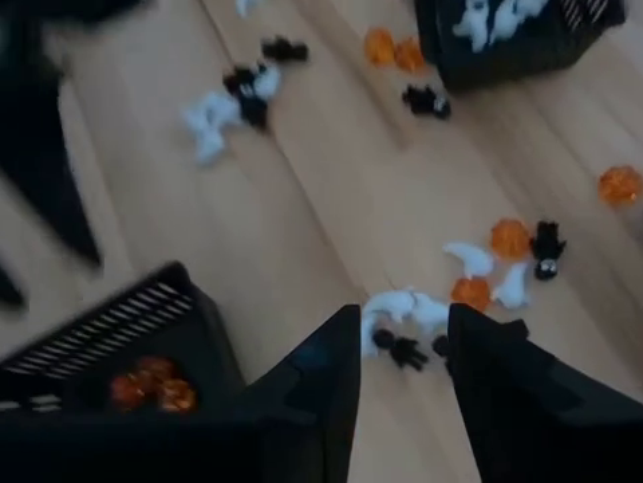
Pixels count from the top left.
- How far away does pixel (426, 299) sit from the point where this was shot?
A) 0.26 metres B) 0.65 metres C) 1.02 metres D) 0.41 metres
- A
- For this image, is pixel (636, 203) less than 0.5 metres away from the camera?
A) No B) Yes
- B
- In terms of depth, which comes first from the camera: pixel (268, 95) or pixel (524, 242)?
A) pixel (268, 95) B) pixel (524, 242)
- B
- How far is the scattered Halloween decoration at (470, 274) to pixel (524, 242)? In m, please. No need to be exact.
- 0.04 metres
